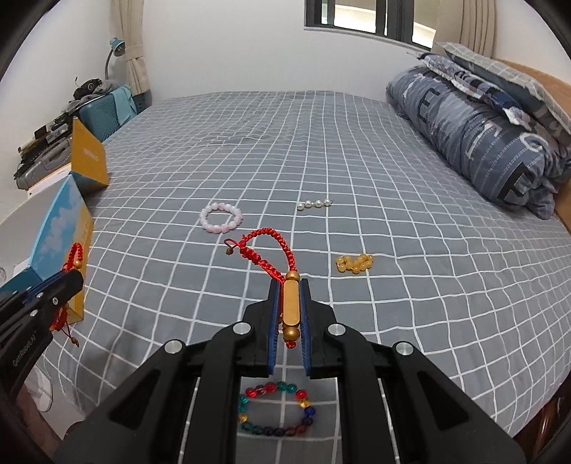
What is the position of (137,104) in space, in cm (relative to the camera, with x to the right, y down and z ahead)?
(-95.2, -79.4, 94.1)

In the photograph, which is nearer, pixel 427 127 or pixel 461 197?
pixel 461 197

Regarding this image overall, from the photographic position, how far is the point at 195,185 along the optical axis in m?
0.412

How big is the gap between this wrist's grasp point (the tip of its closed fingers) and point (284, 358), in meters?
0.100

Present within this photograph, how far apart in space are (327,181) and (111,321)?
43.8 cm

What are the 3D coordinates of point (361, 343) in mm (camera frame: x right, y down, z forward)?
(25, 39, 67)

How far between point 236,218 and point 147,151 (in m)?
0.544

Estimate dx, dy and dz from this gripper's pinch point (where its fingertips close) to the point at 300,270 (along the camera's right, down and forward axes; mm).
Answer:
(10, 8, 134)

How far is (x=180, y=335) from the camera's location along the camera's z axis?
19.2cm

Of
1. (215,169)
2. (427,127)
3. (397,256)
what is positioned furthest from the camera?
(427,127)

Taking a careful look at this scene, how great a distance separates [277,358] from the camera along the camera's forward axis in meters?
0.185

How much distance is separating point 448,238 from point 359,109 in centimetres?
80.5

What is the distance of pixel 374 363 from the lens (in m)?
0.057

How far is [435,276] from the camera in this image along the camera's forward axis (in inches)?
10.05

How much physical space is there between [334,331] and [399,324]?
183 millimetres

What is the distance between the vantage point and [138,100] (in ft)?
3.046

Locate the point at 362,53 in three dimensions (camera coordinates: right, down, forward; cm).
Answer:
(36.6, -92.2, 80.6)

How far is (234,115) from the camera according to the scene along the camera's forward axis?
0.814 meters

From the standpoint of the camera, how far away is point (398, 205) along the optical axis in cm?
37.4

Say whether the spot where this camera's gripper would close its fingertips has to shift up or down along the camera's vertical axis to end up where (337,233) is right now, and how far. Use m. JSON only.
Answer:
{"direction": "up", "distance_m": 0.035}

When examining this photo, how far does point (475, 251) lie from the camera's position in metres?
0.277

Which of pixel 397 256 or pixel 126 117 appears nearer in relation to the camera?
pixel 397 256

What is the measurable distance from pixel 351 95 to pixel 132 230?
1144 mm

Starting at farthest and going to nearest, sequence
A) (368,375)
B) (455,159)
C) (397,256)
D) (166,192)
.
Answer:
1. (455,159)
2. (166,192)
3. (397,256)
4. (368,375)

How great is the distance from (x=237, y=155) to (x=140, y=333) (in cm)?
46.7

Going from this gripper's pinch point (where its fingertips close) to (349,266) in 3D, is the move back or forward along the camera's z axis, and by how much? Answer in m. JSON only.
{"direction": "forward", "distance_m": 0.139}
